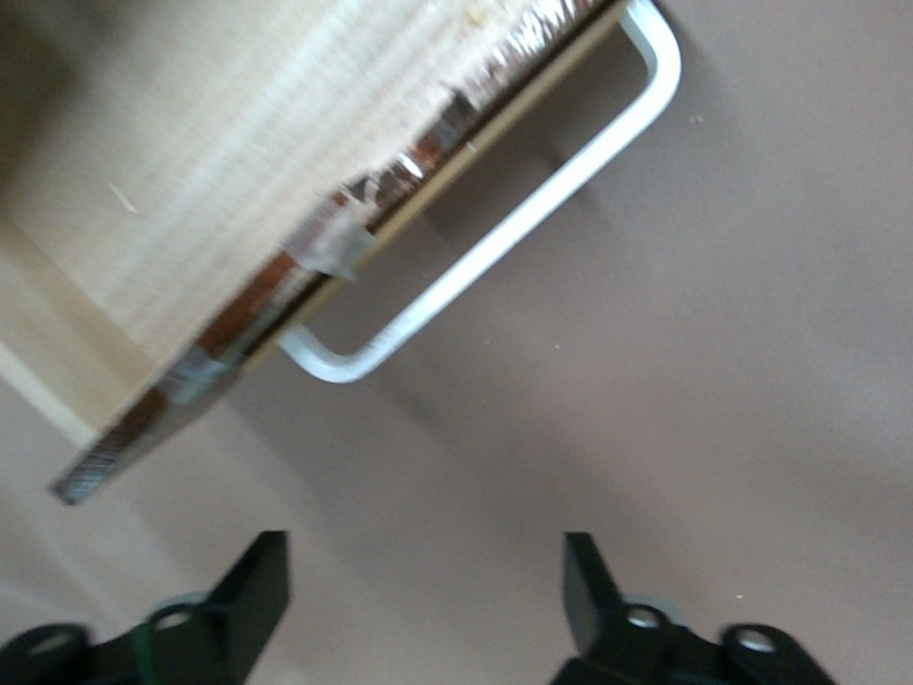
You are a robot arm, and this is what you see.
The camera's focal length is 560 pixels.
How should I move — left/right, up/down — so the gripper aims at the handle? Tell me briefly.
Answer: Shift it 67 millimeters right and 161 millimeters up.
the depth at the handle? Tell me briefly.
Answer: I'd say 169 millimeters.
